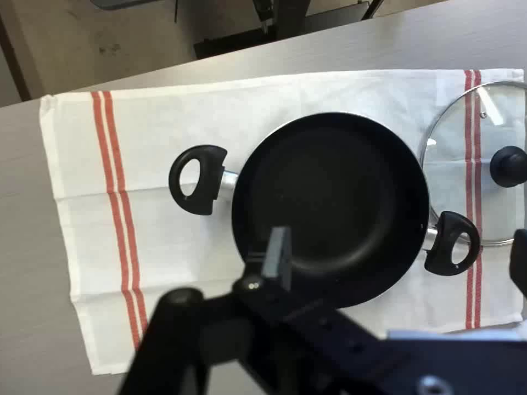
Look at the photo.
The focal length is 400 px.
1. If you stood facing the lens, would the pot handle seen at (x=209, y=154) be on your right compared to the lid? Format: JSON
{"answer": "yes"}
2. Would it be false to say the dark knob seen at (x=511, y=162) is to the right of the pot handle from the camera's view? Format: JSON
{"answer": "no"}
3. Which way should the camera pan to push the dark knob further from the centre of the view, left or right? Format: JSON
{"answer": "left"}
